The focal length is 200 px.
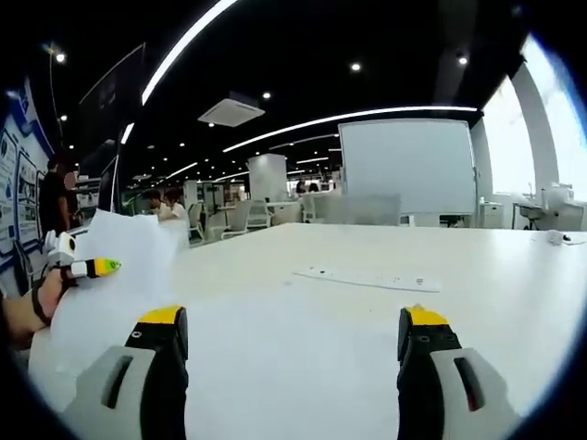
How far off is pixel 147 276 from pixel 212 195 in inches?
198.20

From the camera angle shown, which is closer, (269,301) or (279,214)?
(269,301)

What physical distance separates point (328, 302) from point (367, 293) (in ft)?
0.230

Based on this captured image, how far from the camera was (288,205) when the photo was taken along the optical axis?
143.45 inches

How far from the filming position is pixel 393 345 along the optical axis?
0.528 feet

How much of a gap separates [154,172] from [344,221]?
5887mm

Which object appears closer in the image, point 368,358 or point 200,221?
point 368,358

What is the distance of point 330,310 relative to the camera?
0.254 meters

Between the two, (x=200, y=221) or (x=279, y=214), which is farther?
(x=279, y=214)

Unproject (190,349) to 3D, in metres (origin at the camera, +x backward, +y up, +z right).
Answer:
(-0.168, -0.151, -0.121)

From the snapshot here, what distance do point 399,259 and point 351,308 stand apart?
0.237 meters

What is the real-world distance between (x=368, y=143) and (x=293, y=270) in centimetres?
98.1

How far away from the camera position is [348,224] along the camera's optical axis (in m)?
1.042

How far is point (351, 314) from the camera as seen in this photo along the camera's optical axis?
23.8cm

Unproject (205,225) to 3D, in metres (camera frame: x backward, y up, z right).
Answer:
(-2.718, -0.080, -1.322)

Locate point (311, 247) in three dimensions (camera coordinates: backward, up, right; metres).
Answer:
(-0.597, -0.085, 0.056)

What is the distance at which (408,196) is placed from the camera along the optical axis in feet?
3.326

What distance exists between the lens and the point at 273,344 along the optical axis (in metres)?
0.191

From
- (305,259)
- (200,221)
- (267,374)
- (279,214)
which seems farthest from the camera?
(279,214)

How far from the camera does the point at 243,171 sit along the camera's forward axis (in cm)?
488.0

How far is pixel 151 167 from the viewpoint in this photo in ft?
14.975

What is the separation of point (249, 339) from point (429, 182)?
3.927 feet

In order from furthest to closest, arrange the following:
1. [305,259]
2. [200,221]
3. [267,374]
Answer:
[200,221] > [305,259] > [267,374]
